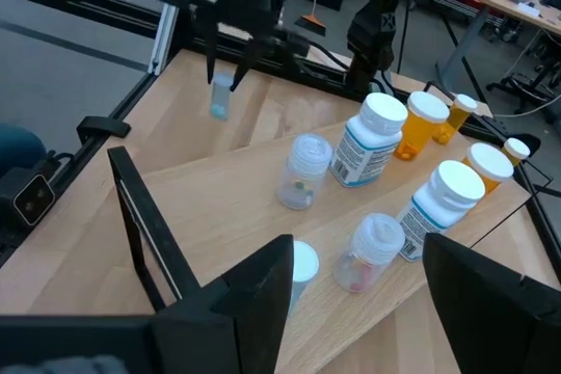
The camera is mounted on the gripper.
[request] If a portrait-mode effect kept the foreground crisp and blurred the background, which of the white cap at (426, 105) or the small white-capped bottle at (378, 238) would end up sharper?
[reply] the small white-capped bottle
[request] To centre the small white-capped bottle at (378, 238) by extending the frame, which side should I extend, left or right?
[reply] right
